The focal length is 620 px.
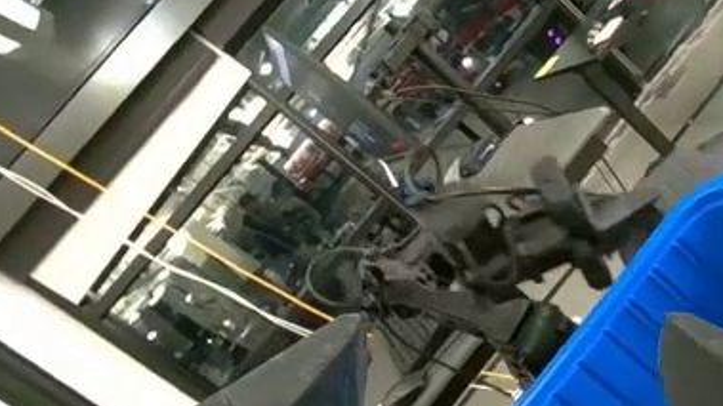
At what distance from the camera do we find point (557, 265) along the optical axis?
599 mm

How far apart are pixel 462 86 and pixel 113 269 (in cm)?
256.0

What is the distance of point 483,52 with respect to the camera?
3589 millimetres

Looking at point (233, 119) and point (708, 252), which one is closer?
point (708, 252)

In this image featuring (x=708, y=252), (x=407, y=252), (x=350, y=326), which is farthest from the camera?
(x=407, y=252)

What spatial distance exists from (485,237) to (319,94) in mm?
678

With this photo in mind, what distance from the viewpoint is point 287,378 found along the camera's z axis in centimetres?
7.9

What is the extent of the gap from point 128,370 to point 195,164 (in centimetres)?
111.7

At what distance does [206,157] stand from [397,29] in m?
2.292

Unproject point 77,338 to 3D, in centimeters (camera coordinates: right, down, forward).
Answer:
(-139.5, 68.1, 331.2)

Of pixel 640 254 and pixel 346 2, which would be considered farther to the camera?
pixel 346 2

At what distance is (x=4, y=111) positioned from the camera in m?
3.285

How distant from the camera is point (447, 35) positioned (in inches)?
140.56

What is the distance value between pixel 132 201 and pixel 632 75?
9.099ft

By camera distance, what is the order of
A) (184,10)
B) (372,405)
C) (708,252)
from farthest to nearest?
(184,10)
(372,405)
(708,252)

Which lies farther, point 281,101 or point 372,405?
point 281,101

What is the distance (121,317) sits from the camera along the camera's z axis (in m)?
3.466

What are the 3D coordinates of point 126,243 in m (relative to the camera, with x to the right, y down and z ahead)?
(-1.190, 0.212, 3.420)

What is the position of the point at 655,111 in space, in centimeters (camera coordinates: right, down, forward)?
(162.3, -51.3, 323.9)

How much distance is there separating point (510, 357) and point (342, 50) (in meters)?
3.062

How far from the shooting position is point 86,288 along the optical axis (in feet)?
11.192

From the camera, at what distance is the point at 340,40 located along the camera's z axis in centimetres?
356.5

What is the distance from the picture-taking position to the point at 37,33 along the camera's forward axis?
93.89 inches
